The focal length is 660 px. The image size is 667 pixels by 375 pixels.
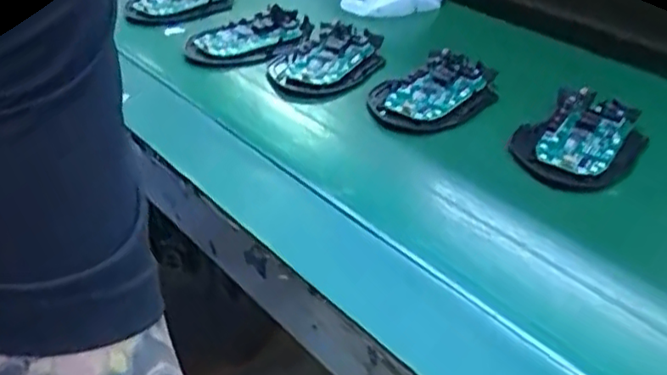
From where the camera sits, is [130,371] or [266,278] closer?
[130,371]

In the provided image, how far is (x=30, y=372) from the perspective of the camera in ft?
0.737

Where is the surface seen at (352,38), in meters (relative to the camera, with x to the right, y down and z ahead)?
(0.016, -0.123, 0.547)

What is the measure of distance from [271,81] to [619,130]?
249 millimetres

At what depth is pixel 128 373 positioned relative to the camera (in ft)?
0.786

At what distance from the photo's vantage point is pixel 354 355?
1.061ft

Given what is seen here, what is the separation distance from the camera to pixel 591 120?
17.72 inches

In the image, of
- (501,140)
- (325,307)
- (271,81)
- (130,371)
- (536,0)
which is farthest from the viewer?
(536,0)

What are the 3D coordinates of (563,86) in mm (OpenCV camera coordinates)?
(166, -73, 480)

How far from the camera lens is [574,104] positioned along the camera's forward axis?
0.478m

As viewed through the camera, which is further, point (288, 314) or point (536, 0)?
point (536, 0)

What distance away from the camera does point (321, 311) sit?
33.0 cm

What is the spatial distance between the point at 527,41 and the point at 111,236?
425 millimetres

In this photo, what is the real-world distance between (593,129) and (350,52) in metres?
0.199

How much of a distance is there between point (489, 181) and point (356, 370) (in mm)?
159

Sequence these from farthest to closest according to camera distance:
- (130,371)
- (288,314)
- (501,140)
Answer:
(501,140) > (288,314) > (130,371)

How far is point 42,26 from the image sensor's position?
21.3cm

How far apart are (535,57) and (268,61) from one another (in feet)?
0.689

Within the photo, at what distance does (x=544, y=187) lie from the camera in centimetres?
40.6

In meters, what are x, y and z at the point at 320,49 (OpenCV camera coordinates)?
(-0.011, -0.111, 0.531)

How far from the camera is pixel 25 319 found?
0.222 m

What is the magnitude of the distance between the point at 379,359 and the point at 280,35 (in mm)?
342
